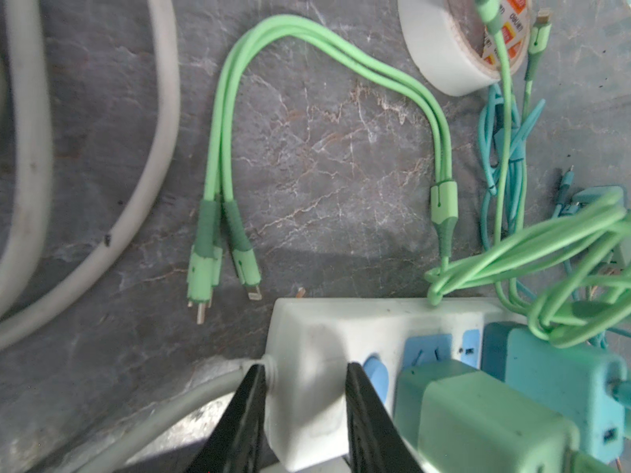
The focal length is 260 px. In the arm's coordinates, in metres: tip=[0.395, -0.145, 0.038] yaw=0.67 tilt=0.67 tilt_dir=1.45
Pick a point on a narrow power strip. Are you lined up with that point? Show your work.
Narrow power strip: pixel (312, 324)
Where the gripper would land, going straight down: (301, 378)
Gap right in the image ≈ 0.003 m
Gap up in the image ≈ 0.018 m
Image right, in the arm's axes = (cos(yaw), sin(yaw)) = (cos(0.67), sin(0.67)) = (0.784, 0.621)
Image up, in the arm's axes = (-sin(yaw), cos(yaw)) = (-0.621, 0.784)
Move = gap right × image right + gap up × image up = 0.003 × (0.784, 0.621) + 0.018 × (-0.621, 0.784) = (-0.009, 0.016) m
Goal = tip + move = (0.395, -0.145) + (-0.009, 0.016) = (0.386, -0.129) m
Length of the move = √((-0.009)² + 0.016²) = 0.018 m
Lined up (within 0.02 m)? 0.018 < 0.02, so yes
